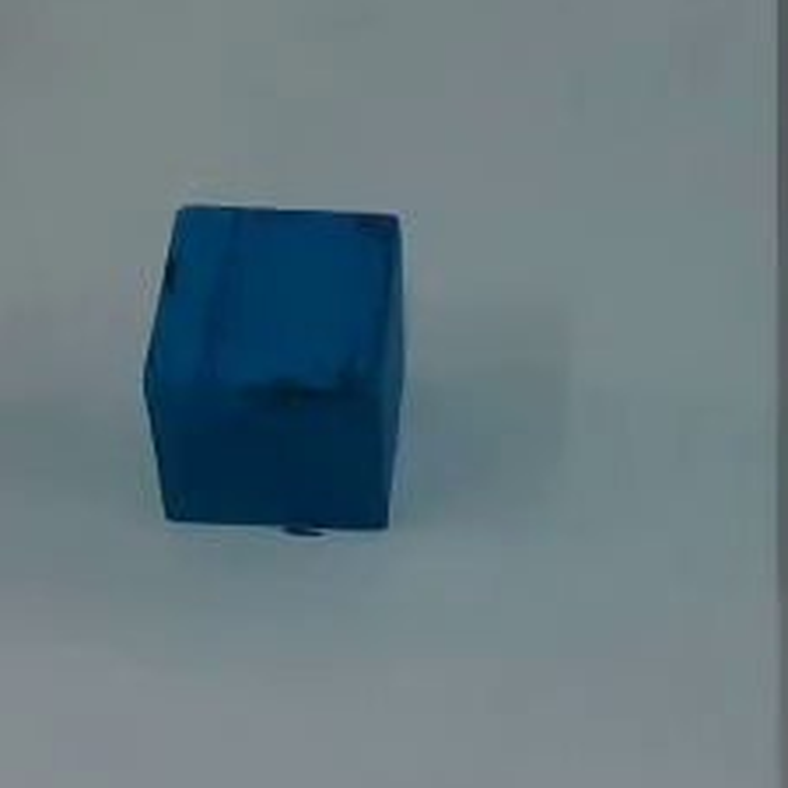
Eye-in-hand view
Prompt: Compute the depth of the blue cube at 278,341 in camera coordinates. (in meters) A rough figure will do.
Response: about 0.43 meters

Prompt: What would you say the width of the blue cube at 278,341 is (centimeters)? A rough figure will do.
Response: about 5 centimeters

